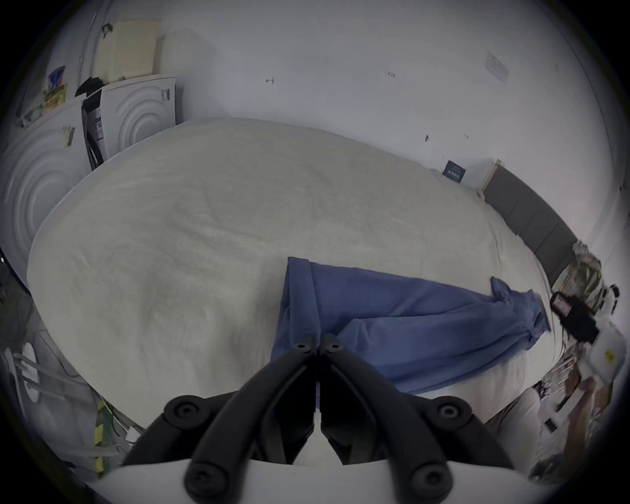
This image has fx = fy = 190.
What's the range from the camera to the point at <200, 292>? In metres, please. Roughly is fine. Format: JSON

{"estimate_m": 0.18}

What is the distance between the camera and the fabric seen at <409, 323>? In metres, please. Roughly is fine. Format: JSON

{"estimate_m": 0.20}

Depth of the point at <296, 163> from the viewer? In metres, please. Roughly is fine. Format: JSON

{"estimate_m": 0.44}

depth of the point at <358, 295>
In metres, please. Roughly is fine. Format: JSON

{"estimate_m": 0.21}

